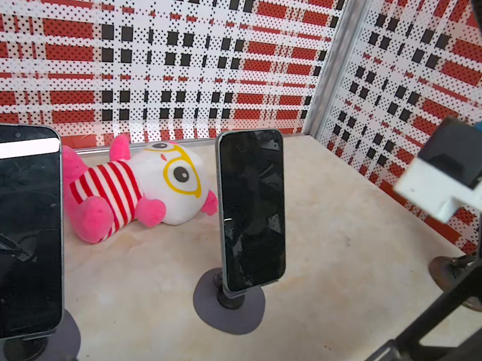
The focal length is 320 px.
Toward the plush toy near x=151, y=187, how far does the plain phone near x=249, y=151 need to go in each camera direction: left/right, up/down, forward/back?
left by 116mm / down by 29mm / forward by 97mm
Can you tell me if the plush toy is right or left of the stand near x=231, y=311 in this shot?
left
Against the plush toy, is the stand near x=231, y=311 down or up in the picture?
down
